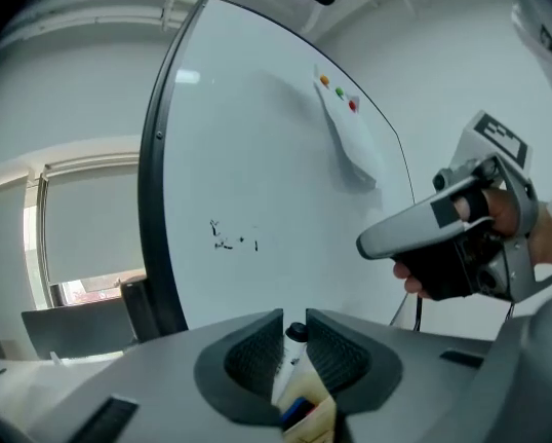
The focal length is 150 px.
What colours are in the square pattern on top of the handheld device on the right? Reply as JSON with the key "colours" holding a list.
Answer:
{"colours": ["black", "white"]}
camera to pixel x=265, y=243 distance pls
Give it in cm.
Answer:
The distance from the camera to pixel x=265, y=243 comes out to 15.5 cm.
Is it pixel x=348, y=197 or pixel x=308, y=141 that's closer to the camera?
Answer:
Out of pixel x=348, y=197 and pixel x=308, y=141, closest to the camera is pixel x=308, y=141.
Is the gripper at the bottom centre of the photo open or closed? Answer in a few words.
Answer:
Mostly closed, around something
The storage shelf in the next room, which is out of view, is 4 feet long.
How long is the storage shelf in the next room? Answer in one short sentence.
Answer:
The storage shelf is 4 feet long.
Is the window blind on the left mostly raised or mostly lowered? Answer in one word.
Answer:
Lowered
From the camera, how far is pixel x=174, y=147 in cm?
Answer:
Pixel x=174, y=147 sits 11.8 cm from the camera.
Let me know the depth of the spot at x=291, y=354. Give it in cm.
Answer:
Measured from the camera, the spot at x=291, y=354 is 9.1 cm away.
